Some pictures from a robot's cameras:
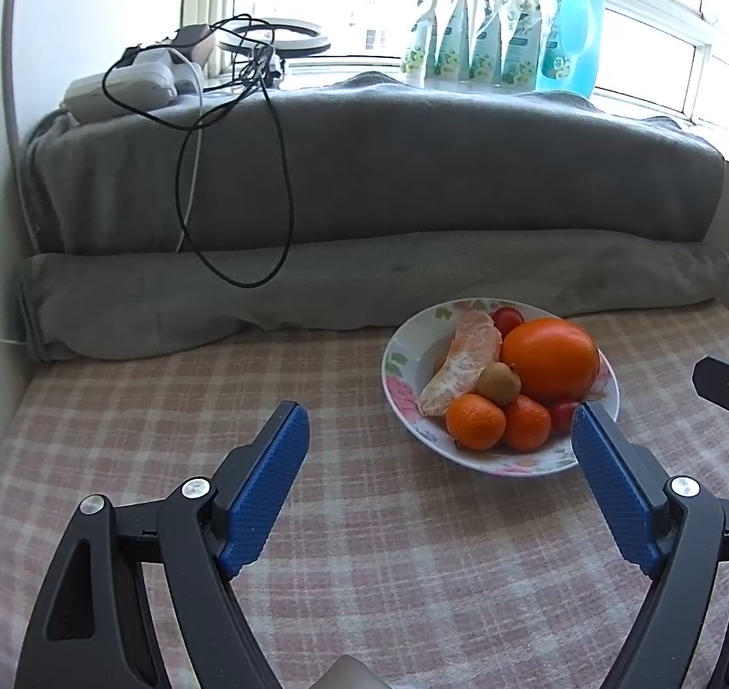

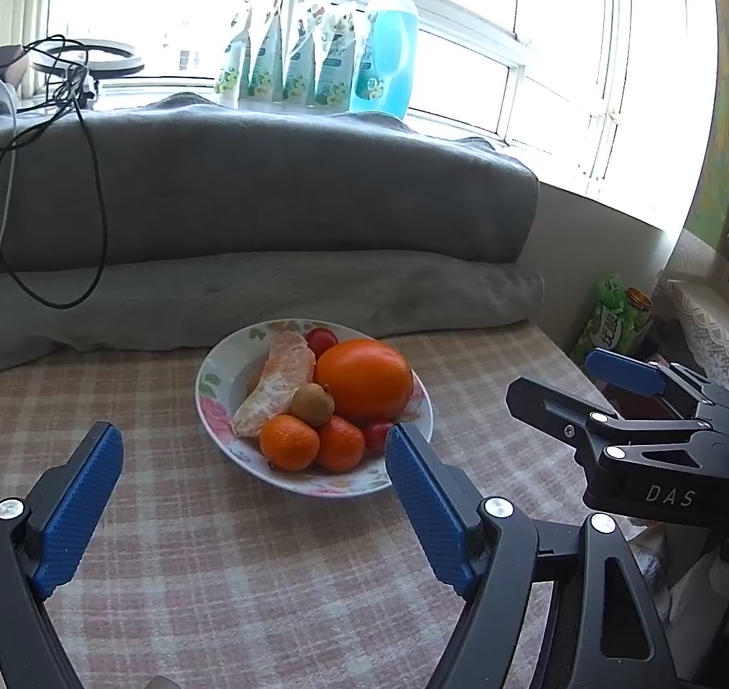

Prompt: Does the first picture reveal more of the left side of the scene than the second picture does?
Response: Yes

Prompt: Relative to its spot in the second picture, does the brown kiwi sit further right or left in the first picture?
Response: Right

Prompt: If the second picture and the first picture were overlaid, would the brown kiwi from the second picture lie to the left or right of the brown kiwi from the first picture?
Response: Left

